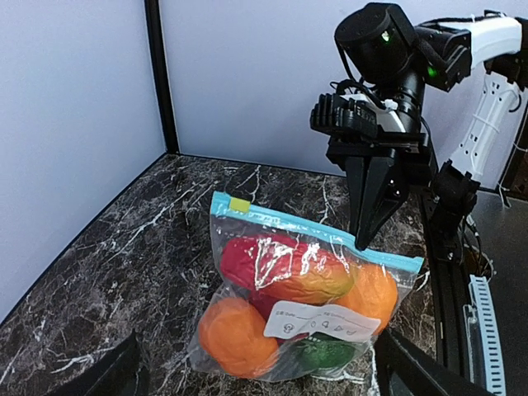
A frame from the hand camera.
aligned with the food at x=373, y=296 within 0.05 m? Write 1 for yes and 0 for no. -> 0
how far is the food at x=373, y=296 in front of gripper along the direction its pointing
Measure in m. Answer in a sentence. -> Projected onto the approach axis, the distance from the fingertips to the food at x=373, y=296 comes to 0.104 m.
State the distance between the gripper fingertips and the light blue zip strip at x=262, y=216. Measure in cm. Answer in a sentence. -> The light blue zip strip at x=262, y=216 lies roughly 11.1 cm from the fingertips.
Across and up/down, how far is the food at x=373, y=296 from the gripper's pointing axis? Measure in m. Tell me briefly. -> Shift 0.096 m right and 0.077 m down.
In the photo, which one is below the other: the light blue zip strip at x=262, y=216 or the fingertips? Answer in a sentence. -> In the photo, the fingertips are below the light blue zip strip at x=262, y=216.
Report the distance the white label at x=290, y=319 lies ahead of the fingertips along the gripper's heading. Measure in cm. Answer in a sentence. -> Projected onto the approach axis, the distance from the fingertips to the white label at x=290, y=319 comes to 8.8 cm.
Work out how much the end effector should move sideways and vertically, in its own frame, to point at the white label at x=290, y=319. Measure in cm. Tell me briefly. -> Shift 2.3 cm right and 8.2 cm down.
